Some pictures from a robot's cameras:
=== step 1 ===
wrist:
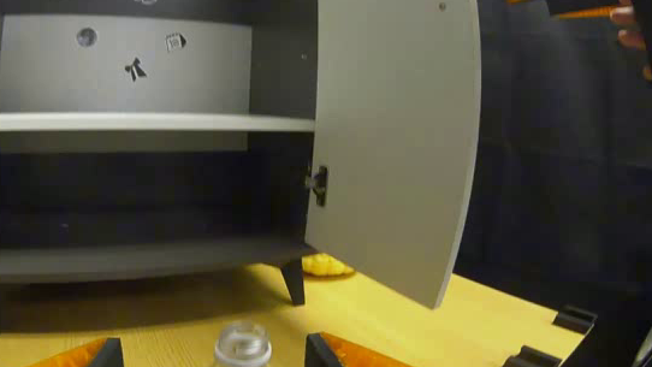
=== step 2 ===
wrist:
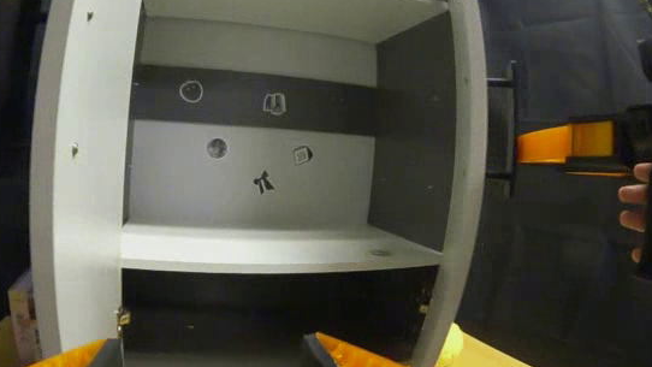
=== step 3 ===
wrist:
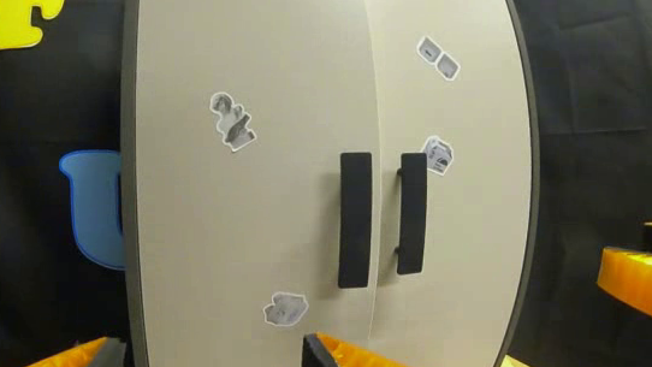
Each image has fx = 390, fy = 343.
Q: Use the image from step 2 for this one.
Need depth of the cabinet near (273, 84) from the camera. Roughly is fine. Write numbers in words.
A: Twenty-nine inches
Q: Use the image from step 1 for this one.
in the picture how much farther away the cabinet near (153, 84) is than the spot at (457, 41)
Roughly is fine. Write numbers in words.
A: Twelve inches
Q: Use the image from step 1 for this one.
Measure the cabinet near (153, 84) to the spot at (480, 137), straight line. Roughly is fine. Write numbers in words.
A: Forty-two inches
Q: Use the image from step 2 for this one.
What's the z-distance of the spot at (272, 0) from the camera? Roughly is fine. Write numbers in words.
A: Twenty-three inches
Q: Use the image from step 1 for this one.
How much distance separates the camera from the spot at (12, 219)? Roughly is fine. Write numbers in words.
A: Nineteen inches
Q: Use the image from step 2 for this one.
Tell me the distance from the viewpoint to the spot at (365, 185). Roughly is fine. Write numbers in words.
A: Thirty-two inches
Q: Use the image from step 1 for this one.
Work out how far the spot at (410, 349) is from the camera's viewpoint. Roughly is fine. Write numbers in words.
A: Twenty inches
